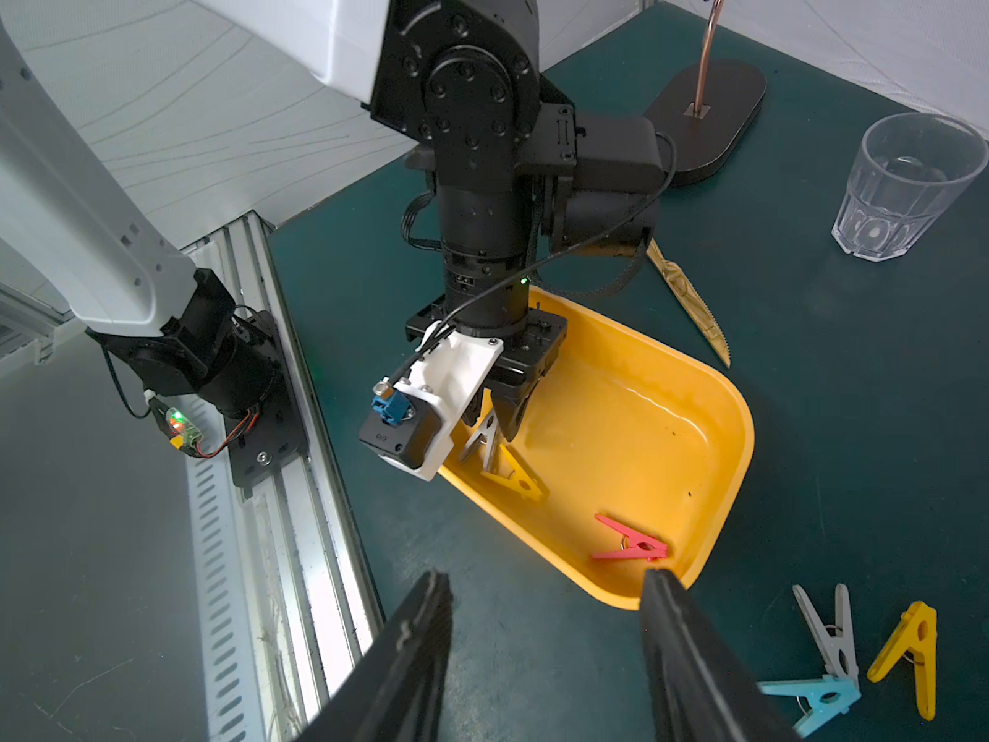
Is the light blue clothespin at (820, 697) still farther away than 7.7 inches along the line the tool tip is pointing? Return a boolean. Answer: False
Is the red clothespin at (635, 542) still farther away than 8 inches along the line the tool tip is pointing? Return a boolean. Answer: False
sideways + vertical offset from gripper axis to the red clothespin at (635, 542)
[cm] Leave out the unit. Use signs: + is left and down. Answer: (-7.3, 16.1)
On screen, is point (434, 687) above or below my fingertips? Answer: Below
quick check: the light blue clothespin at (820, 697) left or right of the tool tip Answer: right
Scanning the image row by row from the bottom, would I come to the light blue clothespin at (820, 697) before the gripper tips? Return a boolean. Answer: True
